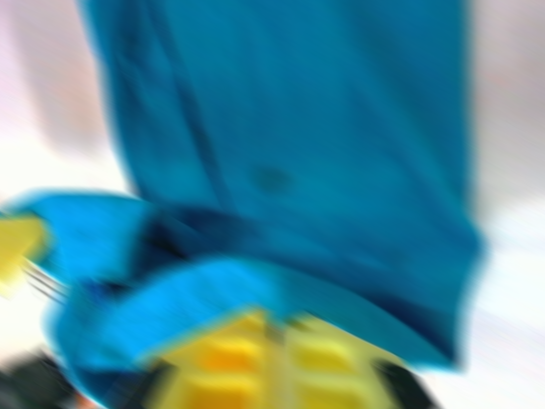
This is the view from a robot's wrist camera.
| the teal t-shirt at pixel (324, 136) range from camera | 156 mm |
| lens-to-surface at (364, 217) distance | 155 mm |
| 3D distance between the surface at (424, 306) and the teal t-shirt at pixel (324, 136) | 90 mm |
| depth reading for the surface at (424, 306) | 152 mm |
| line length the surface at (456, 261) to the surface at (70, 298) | 190 mm |
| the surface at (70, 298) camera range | 177 mm |
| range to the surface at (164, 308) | 152 mm |
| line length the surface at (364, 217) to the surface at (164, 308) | 100 mm |
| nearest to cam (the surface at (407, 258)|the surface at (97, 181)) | the surface at (407, 258) |
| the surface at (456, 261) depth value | 137 mm |
